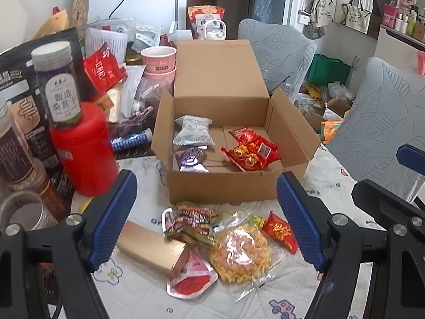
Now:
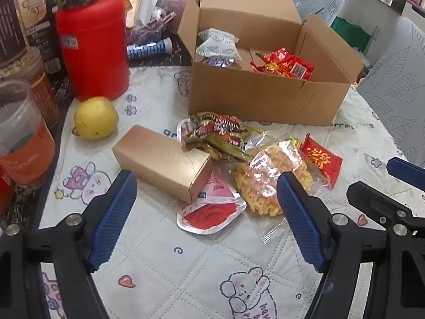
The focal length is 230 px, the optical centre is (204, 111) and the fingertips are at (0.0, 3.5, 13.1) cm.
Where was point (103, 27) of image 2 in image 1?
[91, 142]
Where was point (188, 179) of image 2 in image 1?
[171, 263]
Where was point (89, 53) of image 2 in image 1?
[83, 162]
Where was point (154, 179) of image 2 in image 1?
[146, 262]
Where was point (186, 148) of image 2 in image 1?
[167, 240]
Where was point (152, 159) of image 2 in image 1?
[143, 249]
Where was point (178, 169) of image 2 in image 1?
[162, 255]
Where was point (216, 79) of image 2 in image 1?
[188, 181]
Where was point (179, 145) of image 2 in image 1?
[161, 237]
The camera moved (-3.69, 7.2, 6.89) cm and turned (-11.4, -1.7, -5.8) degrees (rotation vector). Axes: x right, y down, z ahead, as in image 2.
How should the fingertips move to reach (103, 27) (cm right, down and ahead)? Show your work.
In image 1: (91, 142)
Lens distortion: too large to triangulate
Estimated depth ≈ 25.5 cm
Right of the camera ≈ -12.7 cm
Down from the camera ≈ -10.5 cm
From the fingertips = (right, down, depth) - fingertips = (-12.7, -10.5, 25.5) - (0.0, 3.5, 13.1) = (-12.7, -14.0, 12.4) cm
Would the fingertips close on that exact spot? no
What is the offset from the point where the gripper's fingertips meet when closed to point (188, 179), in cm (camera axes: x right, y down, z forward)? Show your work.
In image 1: (171, 263)
Lens distortion: too large to triangulate
Estimated depth ≈ 20.4 cm
Right of the camera ≈ -1.4 cm
Down from the camera ≈ 6.2 cm
From the fingertips = (right, down, depth) - fingertips = (-1.4, 6.2, 20.4) - (0.0, 3.5, 13.1) = (-1.4, 2.7, 7.3) cm
Would the fingertips close on that exact spot? no
